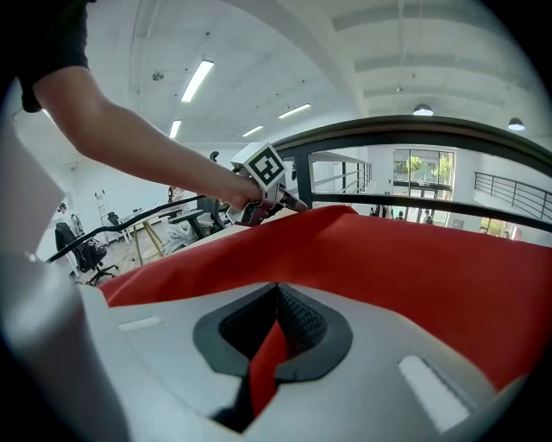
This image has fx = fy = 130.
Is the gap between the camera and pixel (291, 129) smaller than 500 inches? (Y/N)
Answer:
Y.
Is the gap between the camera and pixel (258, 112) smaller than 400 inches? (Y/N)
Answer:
Y.
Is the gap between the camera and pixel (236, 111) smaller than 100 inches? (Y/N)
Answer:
N.
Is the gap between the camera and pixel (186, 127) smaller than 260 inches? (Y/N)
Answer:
Y.
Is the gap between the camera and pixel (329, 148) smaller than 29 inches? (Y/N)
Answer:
Y.
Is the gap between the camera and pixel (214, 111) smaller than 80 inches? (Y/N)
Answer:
N.
